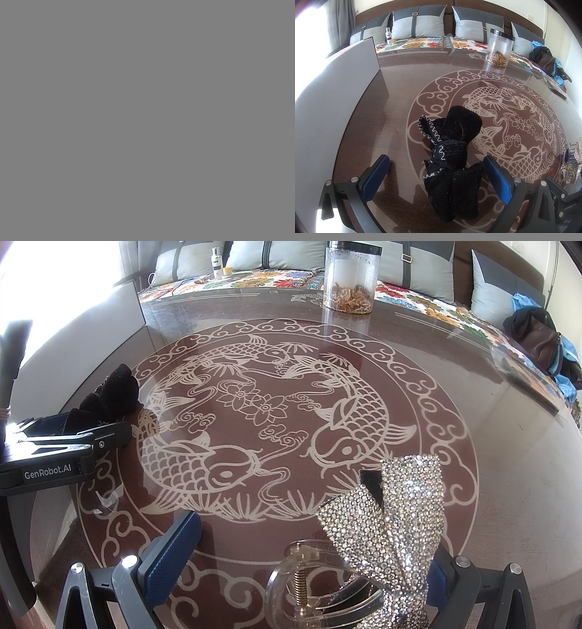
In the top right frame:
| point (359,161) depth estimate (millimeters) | 109 |
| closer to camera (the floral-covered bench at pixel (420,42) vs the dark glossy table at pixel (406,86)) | dark glossy table |
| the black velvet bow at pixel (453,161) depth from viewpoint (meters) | 0.076 |
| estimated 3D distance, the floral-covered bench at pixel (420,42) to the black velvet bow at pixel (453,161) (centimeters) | 87.5 |
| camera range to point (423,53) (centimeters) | 31.1 |
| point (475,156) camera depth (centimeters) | 11.5 |
